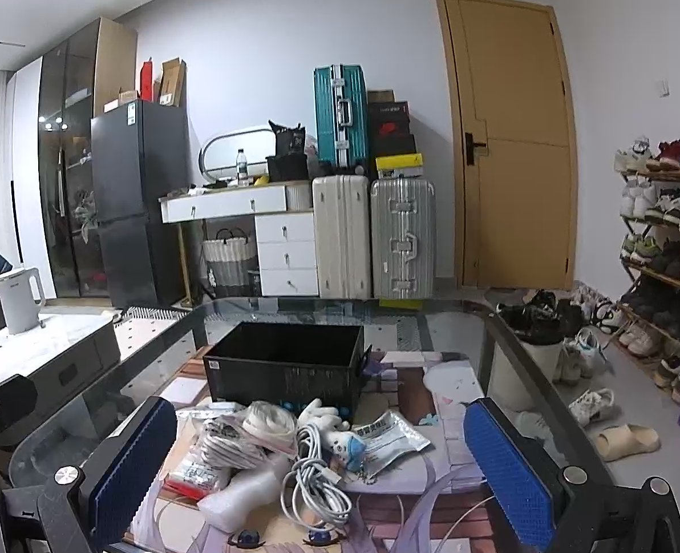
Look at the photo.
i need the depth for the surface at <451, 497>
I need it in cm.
24.8 centimeters

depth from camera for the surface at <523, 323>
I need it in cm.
105.5 centimeters

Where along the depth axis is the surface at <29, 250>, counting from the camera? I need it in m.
2.241 meters

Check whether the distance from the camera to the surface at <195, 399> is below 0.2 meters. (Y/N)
N

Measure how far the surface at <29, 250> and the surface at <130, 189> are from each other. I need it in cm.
151.5 centimeters

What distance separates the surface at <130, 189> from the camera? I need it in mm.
1920 millimeters

